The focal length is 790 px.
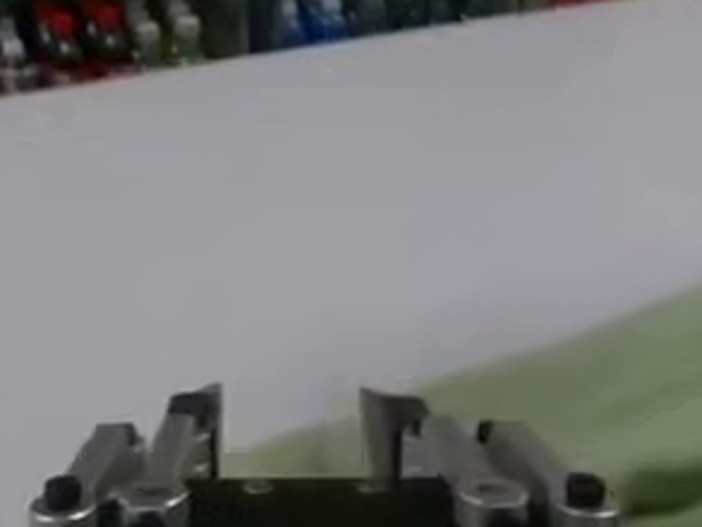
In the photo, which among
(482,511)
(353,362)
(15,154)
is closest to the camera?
(482,511)

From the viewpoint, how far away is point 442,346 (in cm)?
37.1

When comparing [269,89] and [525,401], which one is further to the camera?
[269,89]

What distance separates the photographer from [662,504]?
31.0cm

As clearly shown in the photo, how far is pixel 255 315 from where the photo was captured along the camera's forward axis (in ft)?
1.247

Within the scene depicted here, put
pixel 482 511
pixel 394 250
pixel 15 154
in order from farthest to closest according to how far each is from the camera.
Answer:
pixel 15 154
pixel 394 250
pixel 482 511

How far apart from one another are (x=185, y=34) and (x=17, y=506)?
1.128 metres

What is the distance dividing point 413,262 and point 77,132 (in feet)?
0.827

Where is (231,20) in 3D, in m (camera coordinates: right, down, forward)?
(-0.198, -0.401, 1.272)

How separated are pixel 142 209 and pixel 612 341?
0.840 feet

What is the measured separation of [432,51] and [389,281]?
296mm

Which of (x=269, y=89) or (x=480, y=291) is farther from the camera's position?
(x=269, y=89)

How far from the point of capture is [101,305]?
38.0cm

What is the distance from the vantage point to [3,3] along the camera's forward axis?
4.287ft

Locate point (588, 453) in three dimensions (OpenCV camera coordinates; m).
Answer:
(0.089, 0.072, 0.320)

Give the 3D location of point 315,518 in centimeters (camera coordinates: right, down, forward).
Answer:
(-0.8, 5.3, 16.8)

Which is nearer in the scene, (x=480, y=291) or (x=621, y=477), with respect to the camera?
(x=621, y=477)

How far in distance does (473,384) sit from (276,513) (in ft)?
0.630

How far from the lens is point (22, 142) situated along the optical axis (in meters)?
0.500

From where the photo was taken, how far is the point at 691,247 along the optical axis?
0.440 m

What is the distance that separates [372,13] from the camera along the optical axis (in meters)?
1.424

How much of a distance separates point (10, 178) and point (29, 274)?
100 mm

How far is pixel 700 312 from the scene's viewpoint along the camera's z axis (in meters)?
0.395
